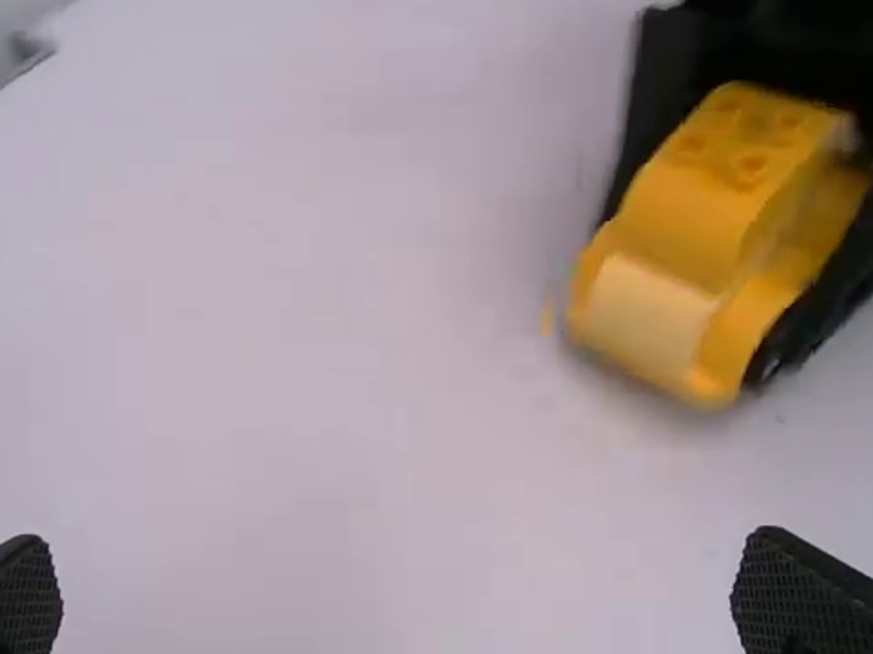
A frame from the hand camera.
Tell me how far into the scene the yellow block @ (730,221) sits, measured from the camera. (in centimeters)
17.1 cm
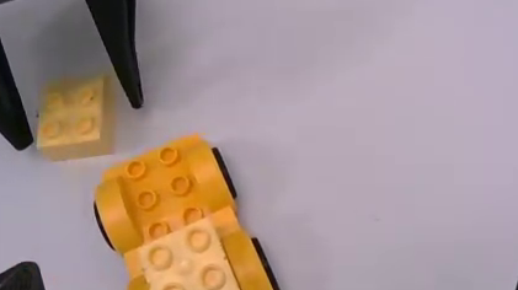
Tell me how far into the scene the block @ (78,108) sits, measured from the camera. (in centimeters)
24.4 cm
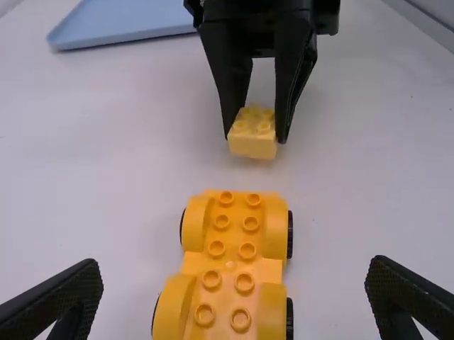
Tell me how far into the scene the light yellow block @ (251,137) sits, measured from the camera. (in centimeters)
18.6 cm
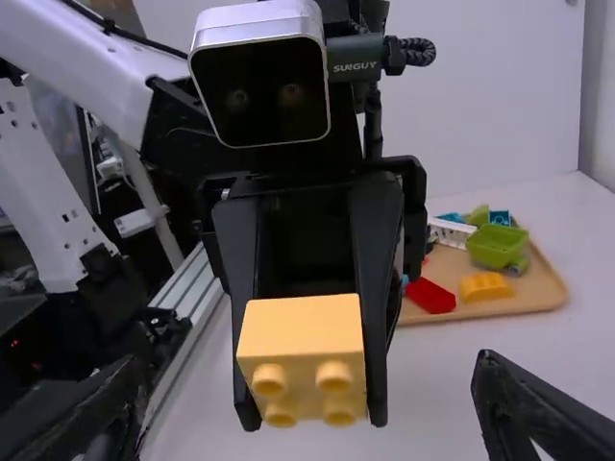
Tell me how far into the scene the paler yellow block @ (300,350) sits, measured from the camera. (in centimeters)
9.3 cm
